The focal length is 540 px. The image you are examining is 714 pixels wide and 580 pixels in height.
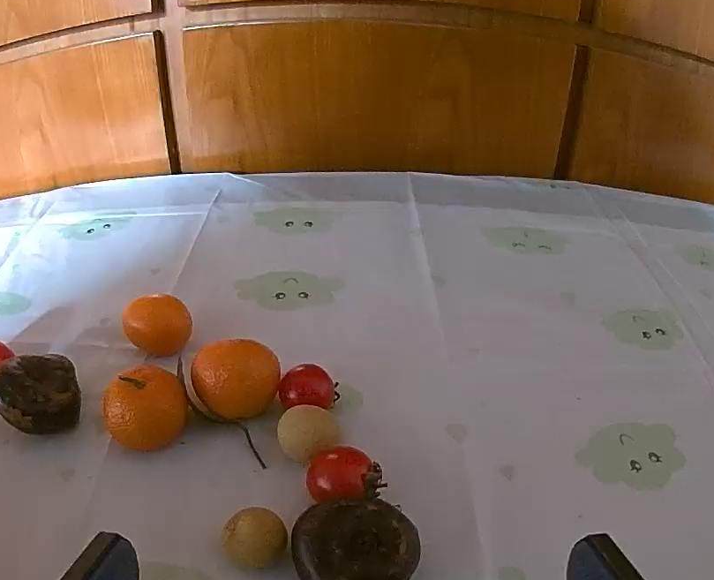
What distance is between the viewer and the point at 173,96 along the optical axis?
1.543ft

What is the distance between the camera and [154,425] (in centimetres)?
21.5

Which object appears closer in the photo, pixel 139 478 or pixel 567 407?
pixel 139 478

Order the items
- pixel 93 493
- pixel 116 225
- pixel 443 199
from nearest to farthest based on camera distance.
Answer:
pixel 93 493
pixel 116 225
pixel 443 199

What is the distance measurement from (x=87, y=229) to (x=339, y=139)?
23.9cm

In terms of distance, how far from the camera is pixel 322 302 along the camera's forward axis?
12.92 inches

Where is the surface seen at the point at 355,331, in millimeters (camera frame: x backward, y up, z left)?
(-307, -24, 1)

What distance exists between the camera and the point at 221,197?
1.456 ft

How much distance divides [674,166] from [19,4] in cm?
67.9

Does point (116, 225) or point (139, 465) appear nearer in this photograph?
point (139, 465)

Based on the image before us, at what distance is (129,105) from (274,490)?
409mm

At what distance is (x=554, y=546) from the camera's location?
193 millimetres

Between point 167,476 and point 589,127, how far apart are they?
0.486 m

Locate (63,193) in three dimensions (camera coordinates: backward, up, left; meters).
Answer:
(-0.467, 0.103, 0.281)

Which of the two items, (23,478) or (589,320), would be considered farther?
(589,320)

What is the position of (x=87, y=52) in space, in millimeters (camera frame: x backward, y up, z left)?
(-432, 234, 248)

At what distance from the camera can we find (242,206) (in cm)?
43.3

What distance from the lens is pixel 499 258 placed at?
0.380 meters

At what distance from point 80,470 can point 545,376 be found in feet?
0.792

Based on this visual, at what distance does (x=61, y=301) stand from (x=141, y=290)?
57mm

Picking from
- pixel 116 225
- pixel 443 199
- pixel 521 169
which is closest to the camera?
pixel 116 225

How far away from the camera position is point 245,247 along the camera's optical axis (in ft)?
1.246

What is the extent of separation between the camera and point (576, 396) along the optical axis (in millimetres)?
269
